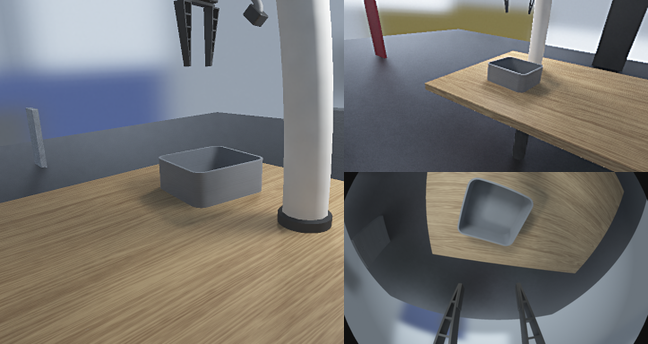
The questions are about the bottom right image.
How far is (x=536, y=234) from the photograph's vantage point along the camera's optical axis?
0.389m

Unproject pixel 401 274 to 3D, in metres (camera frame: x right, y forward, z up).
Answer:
(-2.211, 1.602, -0.399)

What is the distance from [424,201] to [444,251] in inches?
32.45

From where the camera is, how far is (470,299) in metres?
2.243

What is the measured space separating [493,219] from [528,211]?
13.2 cm

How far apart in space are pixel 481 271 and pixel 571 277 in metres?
2.037

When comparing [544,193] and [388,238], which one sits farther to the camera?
[388,238]

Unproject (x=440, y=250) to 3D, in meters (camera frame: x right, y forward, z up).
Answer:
(-0.262, 0.427, 0.033)

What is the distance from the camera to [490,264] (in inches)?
56.44

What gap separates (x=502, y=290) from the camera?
1987 mm

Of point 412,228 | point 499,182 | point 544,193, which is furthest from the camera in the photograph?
point 412,228

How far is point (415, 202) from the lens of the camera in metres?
0.742

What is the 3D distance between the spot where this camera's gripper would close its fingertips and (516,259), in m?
0.365

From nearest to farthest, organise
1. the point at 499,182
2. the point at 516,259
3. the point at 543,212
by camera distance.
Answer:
the point at 499,182 → the point at 543,212 → the point at 516,259

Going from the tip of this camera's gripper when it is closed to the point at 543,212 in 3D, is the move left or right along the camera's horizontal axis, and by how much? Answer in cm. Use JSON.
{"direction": "right", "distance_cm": 18.6}

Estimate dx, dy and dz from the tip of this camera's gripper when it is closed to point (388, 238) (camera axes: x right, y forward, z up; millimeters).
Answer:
(-1723, 808, 351)

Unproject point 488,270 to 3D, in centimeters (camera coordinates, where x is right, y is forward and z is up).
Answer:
(-11.7, 151.8, -18.2)

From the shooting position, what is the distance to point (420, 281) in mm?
1734

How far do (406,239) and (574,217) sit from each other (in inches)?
70.32

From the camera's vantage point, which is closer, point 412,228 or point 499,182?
point 499,182

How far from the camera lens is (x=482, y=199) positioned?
0.287 m

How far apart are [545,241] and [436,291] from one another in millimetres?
2426

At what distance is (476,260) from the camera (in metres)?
0.476

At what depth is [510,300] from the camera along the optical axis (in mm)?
2390

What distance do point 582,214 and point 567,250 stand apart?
8.28 inches
